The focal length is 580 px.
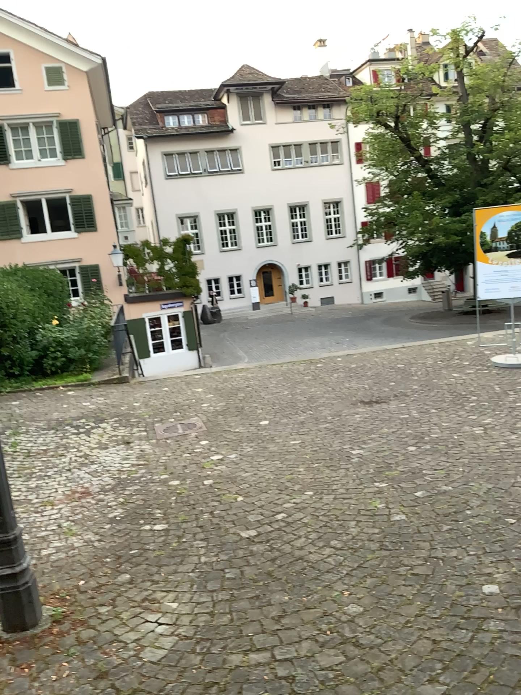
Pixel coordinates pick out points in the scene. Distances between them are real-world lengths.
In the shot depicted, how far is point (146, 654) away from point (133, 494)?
221 centimetres

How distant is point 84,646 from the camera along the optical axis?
8.79ft

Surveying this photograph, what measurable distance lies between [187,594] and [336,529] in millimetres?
1064

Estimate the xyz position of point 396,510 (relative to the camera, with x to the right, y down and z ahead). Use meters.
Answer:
(0.89, 1.09, 3.82)

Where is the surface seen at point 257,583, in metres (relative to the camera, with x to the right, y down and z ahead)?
(-0.02, 1.27, 3.09)

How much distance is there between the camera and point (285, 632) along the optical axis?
8.67ft

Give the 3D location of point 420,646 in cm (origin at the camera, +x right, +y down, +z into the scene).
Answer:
(67, 126, 244)

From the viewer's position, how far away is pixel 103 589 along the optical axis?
126 inches

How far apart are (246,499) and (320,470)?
2.54 feet

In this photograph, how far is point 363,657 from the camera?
7.93ft

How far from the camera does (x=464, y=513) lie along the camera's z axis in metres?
3.64

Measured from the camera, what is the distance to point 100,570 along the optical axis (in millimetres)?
3430

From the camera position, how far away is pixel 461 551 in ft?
10.4

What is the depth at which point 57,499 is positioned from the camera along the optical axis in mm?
4785

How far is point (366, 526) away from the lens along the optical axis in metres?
3.64
